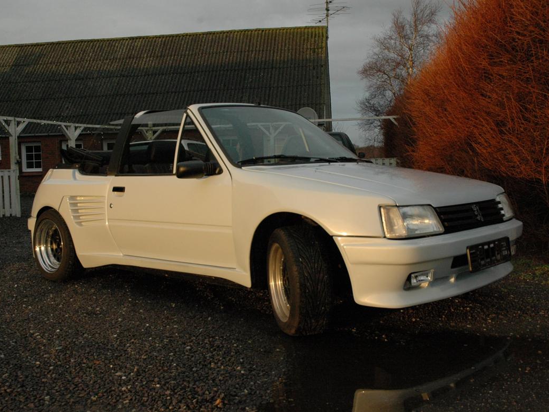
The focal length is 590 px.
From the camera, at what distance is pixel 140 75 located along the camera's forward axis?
94.1ft

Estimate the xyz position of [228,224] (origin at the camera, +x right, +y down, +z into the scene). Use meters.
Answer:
(-0.34, 0.13, 4.30)

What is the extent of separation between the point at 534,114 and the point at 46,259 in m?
5.33

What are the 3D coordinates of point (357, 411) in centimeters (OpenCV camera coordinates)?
(40, 98, 282)

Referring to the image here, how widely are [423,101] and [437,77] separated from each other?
0.56 metres

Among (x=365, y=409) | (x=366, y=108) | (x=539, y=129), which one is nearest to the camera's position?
(x=365, y=409)

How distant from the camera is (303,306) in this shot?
373cm

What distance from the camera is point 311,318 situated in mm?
3777

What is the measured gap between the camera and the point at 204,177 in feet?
14.8

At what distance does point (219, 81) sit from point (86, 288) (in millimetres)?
22440

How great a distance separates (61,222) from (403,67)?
4160cm

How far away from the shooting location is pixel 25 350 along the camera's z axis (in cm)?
386

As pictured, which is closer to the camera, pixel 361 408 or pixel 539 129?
pixel 361 408

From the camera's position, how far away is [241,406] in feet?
9.57

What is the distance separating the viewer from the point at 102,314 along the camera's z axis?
15.7 feet

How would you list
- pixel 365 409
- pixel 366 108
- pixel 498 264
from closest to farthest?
1. pixel 365 409
2. pixel 498 264
3. pixel 366 108

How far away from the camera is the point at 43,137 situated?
1033 inches

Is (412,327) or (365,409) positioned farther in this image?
(412,327)

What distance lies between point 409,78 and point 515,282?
201 inches

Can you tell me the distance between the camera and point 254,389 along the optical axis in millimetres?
3137

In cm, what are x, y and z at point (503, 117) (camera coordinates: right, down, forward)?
(248, -96, 644)

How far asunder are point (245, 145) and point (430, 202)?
1.60 meters

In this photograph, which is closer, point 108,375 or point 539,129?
point 108,375
